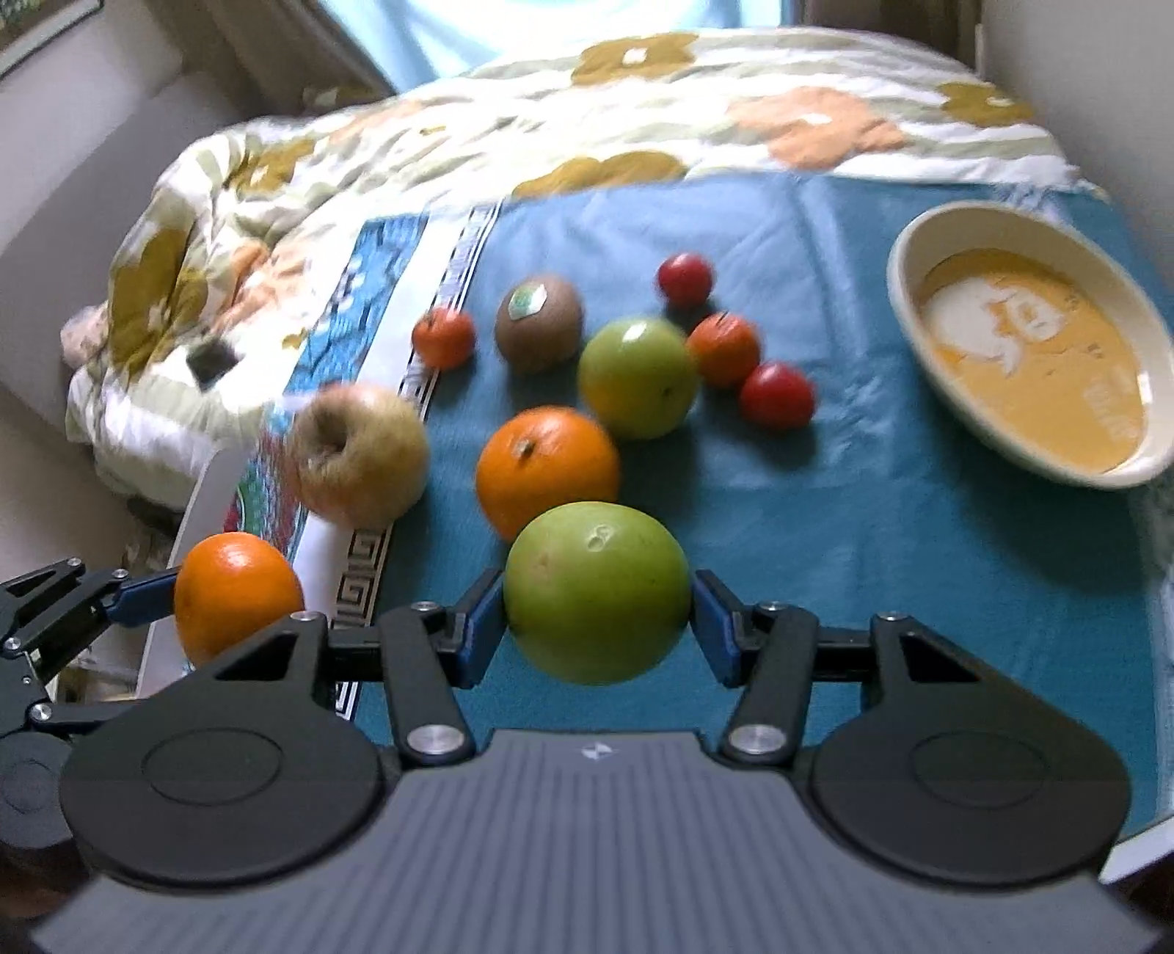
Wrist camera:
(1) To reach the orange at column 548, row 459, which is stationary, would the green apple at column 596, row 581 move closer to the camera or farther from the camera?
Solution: Farther
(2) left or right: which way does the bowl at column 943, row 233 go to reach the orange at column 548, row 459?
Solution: Left
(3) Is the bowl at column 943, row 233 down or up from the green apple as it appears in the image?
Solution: Up
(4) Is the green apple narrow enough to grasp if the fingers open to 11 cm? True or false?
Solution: True
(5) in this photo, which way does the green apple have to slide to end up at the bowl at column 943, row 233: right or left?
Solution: Right
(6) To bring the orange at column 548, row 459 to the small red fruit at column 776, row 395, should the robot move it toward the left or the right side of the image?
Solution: Right
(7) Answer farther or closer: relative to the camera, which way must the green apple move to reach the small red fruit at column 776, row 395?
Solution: Farther
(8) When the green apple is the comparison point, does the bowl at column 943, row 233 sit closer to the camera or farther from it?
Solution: Farther
